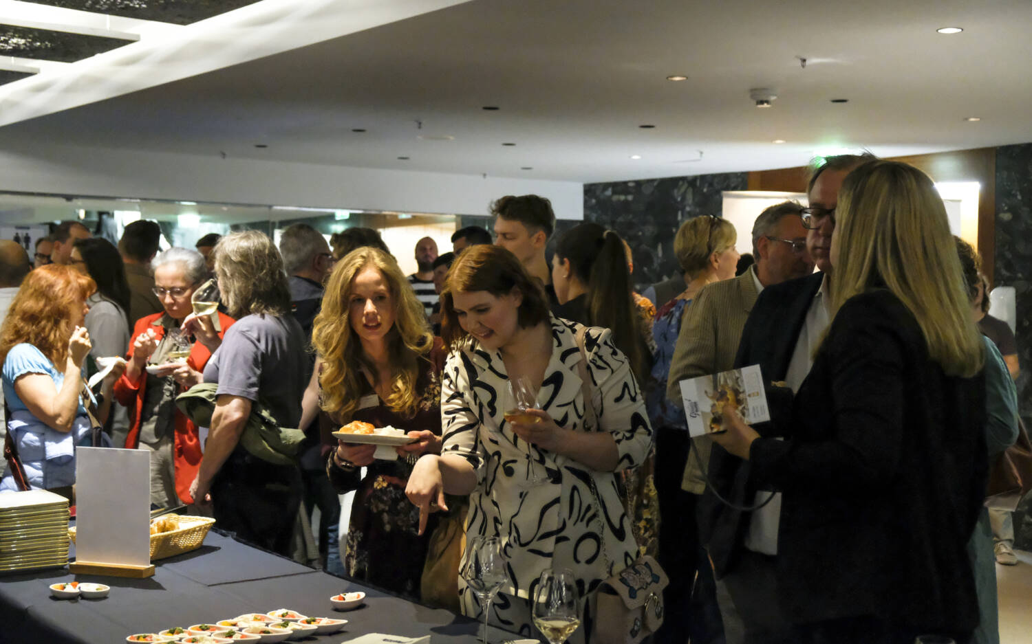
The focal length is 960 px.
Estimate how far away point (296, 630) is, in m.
1.828
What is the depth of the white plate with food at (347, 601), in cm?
198.7
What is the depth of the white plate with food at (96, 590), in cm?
210.0
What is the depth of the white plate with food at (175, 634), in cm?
180.3
